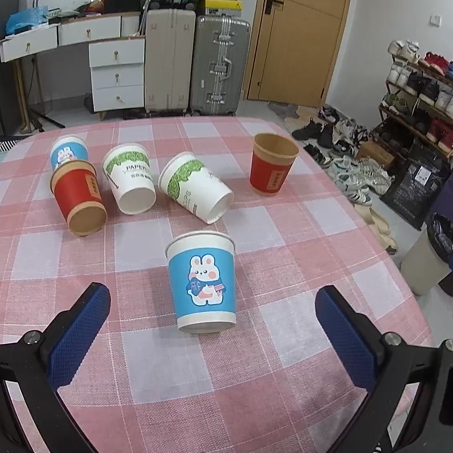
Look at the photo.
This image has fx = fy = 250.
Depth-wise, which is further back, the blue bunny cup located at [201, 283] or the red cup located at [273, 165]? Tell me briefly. Farther: the red cup
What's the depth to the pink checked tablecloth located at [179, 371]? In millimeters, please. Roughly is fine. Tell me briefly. Maybe 200 mm.
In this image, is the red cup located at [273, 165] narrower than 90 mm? yep
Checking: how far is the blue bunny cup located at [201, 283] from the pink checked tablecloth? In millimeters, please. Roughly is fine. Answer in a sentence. I'd say 94 mm.
